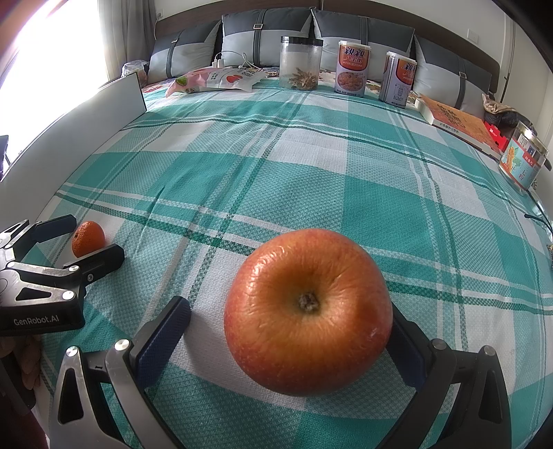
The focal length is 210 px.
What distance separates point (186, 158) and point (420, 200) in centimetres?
23.3

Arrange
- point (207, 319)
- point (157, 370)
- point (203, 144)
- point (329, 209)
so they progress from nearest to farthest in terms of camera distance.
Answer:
point (157, 370)
point (207, 319)
point (329, 209)
point (203, 144)

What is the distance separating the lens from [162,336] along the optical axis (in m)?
0.075

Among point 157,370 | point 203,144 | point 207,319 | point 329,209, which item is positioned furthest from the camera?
point 203,144

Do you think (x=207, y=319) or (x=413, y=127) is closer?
(x=207, y=319)

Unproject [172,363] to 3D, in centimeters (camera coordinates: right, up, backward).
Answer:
(-5.6, -6.6, -8.7)

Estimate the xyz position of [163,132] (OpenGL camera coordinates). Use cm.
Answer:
(-16.7, 15.0, -24.4)

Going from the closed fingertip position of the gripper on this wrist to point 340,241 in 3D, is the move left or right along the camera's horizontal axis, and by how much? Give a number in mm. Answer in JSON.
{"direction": "right", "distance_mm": 22}

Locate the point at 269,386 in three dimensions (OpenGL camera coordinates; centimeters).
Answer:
(-0.4, -5.3, -6.2)

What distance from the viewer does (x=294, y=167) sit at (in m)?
0.179

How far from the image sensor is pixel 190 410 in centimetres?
7.3

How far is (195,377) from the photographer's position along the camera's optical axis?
0.277 feet

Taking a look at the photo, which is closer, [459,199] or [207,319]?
[207,319]

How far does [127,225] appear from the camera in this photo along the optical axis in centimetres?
14.2

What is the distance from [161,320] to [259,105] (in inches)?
12.44

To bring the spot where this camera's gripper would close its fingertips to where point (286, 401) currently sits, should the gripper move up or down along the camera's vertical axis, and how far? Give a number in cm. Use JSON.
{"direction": "down", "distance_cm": 4.1}

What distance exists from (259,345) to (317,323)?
2.0 centimetres

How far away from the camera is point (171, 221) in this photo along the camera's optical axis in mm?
143

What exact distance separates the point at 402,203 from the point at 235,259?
0.140 meters

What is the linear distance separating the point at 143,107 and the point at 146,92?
91.0 centimetres

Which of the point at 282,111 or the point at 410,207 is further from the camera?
the point at 282,111

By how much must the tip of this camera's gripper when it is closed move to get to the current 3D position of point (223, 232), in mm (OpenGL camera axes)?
(-39, 40, -8)

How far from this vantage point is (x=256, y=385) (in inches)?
3.32

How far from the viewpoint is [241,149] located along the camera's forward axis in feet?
0.649

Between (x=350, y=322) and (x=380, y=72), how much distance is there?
126.9 centimetres

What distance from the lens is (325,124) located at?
24.0 cm

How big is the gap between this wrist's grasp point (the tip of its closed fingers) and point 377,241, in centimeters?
7.4
